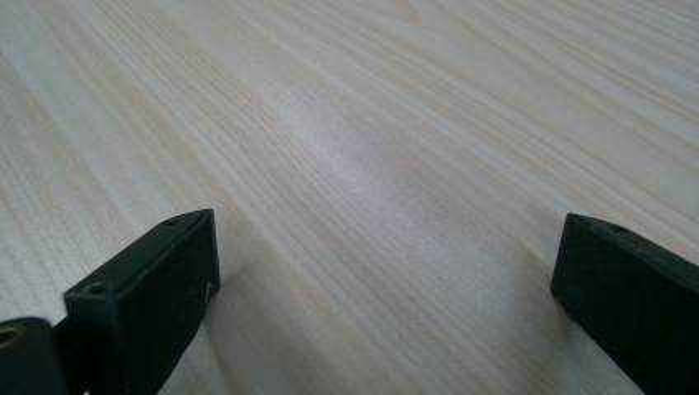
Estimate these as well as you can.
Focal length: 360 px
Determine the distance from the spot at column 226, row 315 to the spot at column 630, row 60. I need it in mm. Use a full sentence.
Taking depth into account, the spot at column 226, row 315 and the spot at column 630, row 60 are 171 millimetres apart.
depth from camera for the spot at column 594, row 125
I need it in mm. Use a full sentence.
The spot at column 594, row 125 is at a depth of 123 millimetres.
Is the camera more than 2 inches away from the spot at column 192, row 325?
Yes.
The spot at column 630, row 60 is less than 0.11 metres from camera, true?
No.
